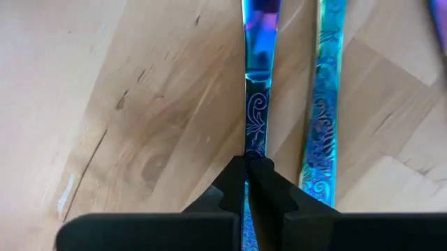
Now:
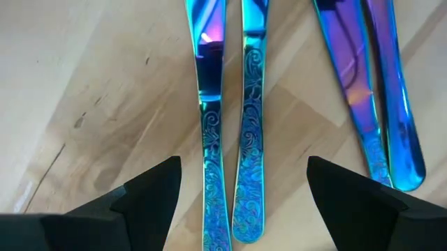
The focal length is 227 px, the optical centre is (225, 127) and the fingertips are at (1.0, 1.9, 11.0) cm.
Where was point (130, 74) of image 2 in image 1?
[178, 38]
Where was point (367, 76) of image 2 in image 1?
out of view
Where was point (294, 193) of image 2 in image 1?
[371, 170]
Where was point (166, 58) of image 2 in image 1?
[220, 14]
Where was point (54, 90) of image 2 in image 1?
[91, 65]
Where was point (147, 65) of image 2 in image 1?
[197, 25]
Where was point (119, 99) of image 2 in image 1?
[167, 70]
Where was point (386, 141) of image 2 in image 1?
out of view
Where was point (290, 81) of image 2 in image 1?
[371, 32]
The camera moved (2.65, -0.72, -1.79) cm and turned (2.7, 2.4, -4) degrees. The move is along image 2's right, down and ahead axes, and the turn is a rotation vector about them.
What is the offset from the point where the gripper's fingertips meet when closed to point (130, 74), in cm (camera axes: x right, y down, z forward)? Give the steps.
Same point in image 1: (178, 38)
Lens distortion: small
Corrected for the turn = (178, 38) rotated by (-2.7, -2.4, 4) degrees = (175, 46)
Disparity in x = 175 - 130 = 45 px
Pixels from centre = 175 - 225 = -50 px
Depth = (focal length * move right - pixels from centre * move ahead) / disparity = (227 * 2.65 - (-50) * (-1.79)) / 45 = (601.55 - 89.5) / 45 = 512.05 / 45 = 11.4 cm
Right of the camera = (x - centre x) * depth / focal length = (130 - 225) * 11.4 / 227 = -4.8 cm
Down from the camera = (y - centre y) * depth / focal length = (74 - 127) * 11.4 / 227 = -2.7 cm
Offset = (right, down, depth) - fingertips = (-4.8, -2.7, 11.4) - (1.0, 1.9, 11.0) = (-5.8, -4.6, 0.4) cm
Between the fingers? no
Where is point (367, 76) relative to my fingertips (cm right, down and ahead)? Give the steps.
Same point in image 1: out of view, so can't triangulate
Estimated depth ~ 11.5 cm
Right of the camera = (x - centre x) * depth / focal length = (367 - 225) * 11.5 / 227 = 7.2 cm
Down from the camera = (y - centre y) * depth / focal length = (76 - 127) * 11.5 / 227 = -2.6 cm
Offset = (right, down, depth) - fingertips = (7.2, -2.6, 11.5) - (1.0, 1.9, 11.0) = (6.2, -4.5, 0.5) cm
Between the fingers? no
